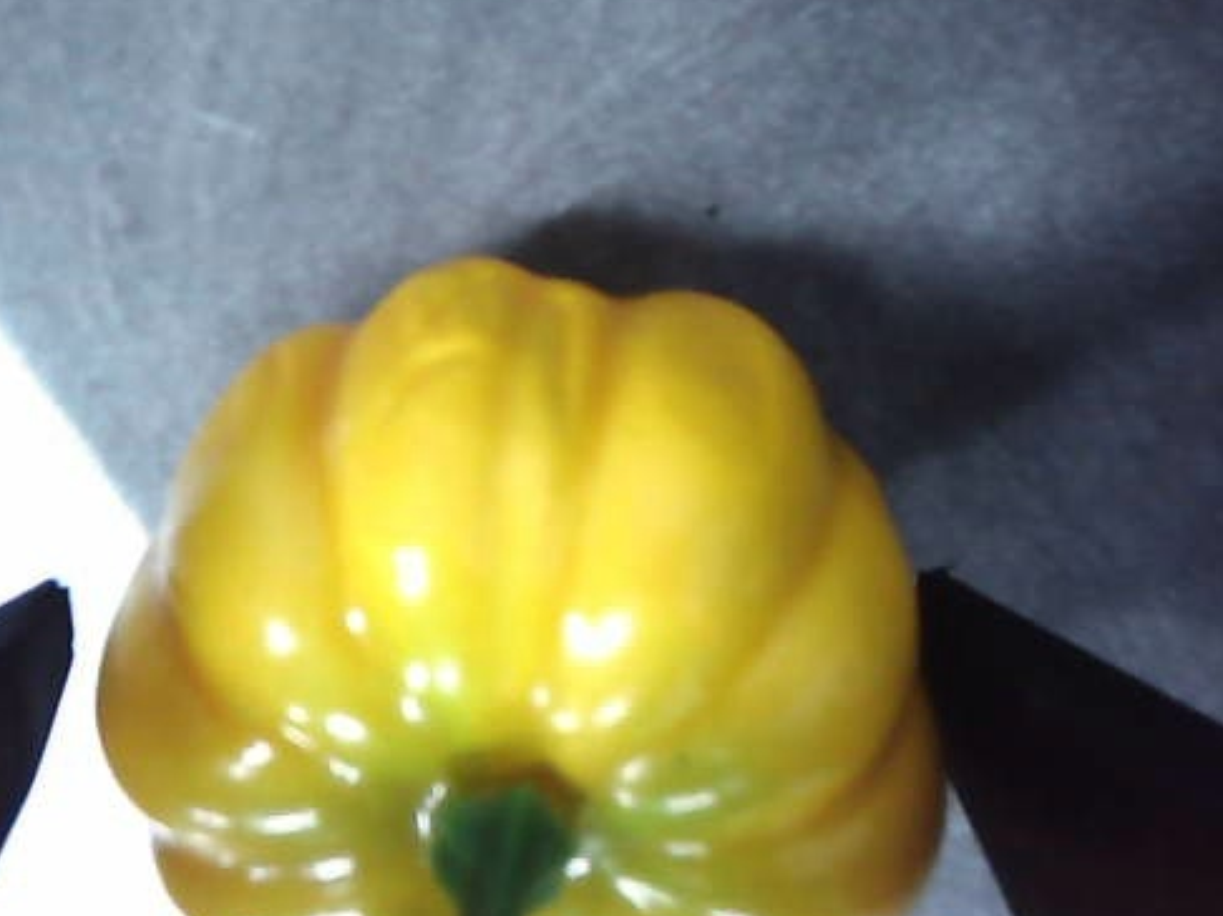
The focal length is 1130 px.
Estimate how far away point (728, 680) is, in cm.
9.0
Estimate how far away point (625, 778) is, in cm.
9.1
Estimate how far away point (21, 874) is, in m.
0.18
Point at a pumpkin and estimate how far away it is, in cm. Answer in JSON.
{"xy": [522, 622], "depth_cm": 8.9}
